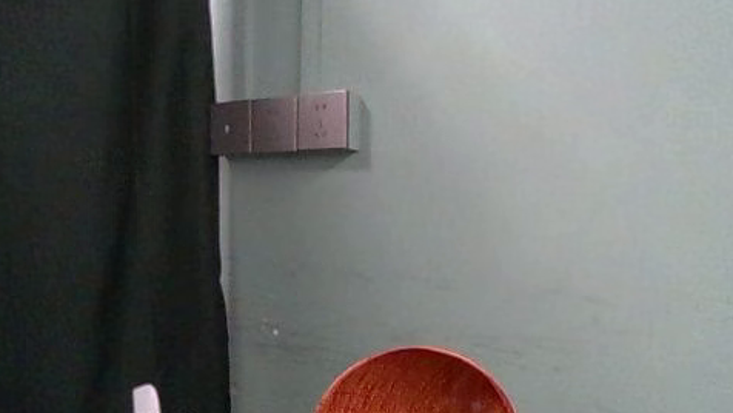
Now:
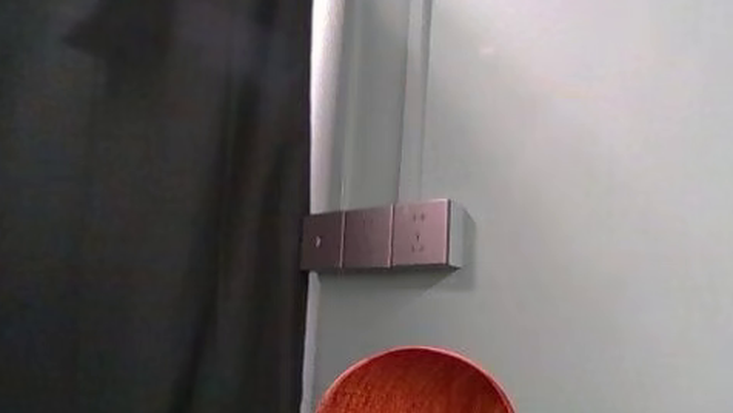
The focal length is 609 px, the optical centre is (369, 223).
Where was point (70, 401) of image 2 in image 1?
[6, 286]
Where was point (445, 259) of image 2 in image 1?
[346, 144]
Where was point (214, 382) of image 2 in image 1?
[140, 260]
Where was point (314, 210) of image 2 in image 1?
[221, 98]
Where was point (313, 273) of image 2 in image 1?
[222, 157]
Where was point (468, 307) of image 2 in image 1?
[366, 184]
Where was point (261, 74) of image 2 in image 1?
out of view
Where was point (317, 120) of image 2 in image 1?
[217, 10]
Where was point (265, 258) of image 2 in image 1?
[177, 145]
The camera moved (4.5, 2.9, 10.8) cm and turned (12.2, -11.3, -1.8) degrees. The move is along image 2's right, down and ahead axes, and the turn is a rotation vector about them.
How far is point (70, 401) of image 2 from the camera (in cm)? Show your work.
Same point in image 1: (6, 286)
Lens distortion: small
With the camera's turn undone = (6, 286) rotated by (-12.2, 11.3, 1.8) degrees = (139, 401)
Shift in x = 139 − 70 = 69 px
Pixels from centre = 139 − 369 = -230 px
Depth = (focal length × move right − pixels from centre × move ahead) / shift = (609 × 4.5 − (-230) × 10.8) / 69 = (2740.5 − (-2484)) / 69 = 5224.5 / 69 = 75.7 cm
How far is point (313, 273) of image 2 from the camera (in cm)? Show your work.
Same point in image 1: (222, 157)
Lens distortion: small
With the camera's turn undone = (222, 157) rotated by (-12.2, 11.3, 1.8) degrees = (345, 285)
Shift in x = 345 − 313 = 32 px
Pixels from centre = 345 − 369 = -24 px
Depth = (focal length × move right − pixels from centre × move ahead) / shift = (609 × 4.5 − (-24) × 10.8) / 32 = (2740.5 − (-259.2)) / 32 = 2999.7 / 32 = 93.7 cm
